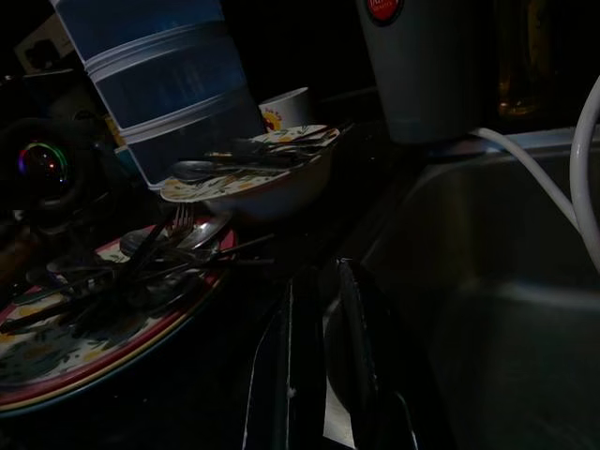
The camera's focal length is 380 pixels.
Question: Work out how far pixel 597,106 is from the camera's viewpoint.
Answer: 26.0 cm

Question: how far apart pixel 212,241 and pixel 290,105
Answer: 34.3 cm

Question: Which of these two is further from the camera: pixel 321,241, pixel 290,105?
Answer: pixel 290,105

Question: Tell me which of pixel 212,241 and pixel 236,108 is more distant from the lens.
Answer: pixel 236,108

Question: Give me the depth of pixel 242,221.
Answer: 34.9 cm

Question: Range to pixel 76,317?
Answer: 26.5 cm

